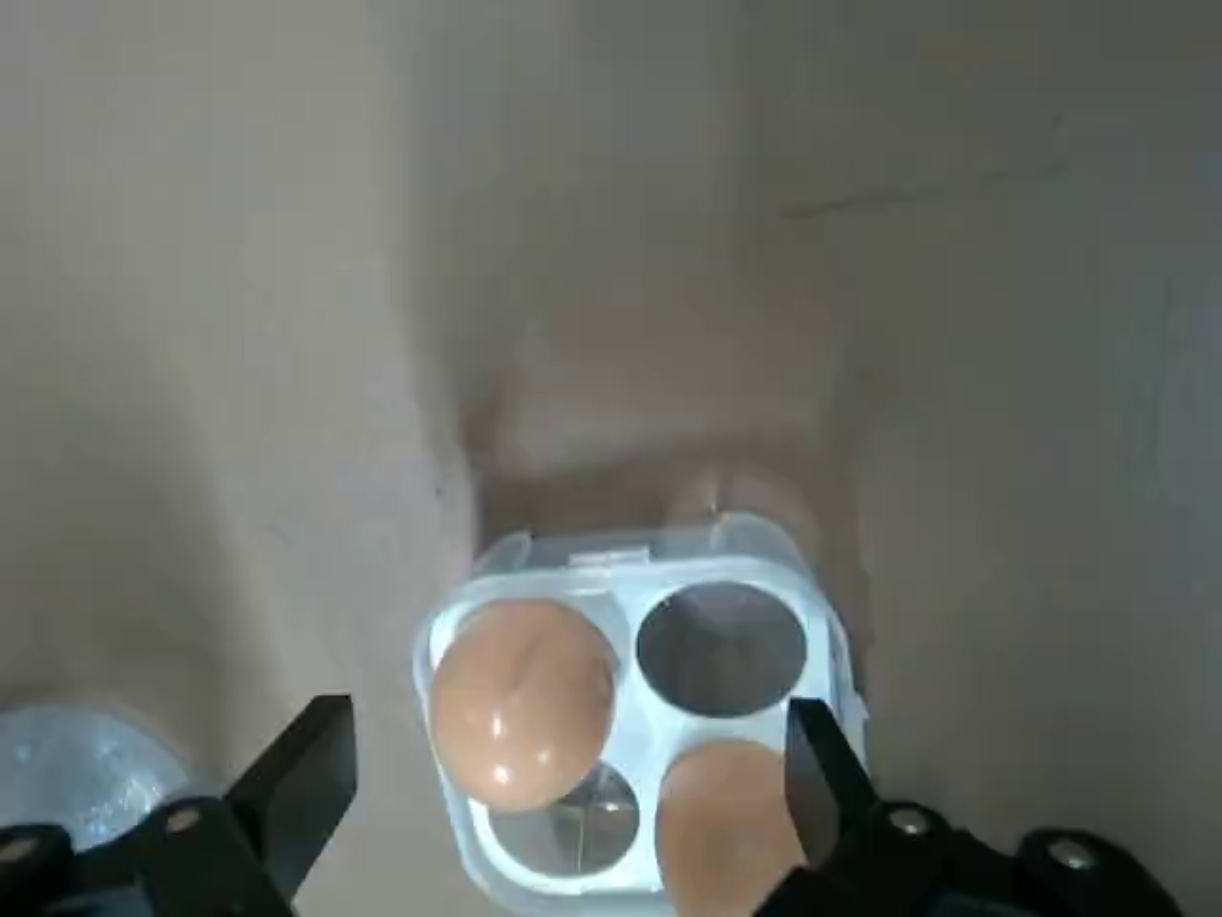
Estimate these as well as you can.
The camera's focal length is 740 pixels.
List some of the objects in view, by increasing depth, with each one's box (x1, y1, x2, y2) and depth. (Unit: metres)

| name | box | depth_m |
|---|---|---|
| brown egg | [430, 600, 615, 812] | 0.158 |
| brown egg | [657, 741, 806, 917] | 0.177 |
| clear plastic egg tray | [414, 514, 865, 915] | 0.203 |

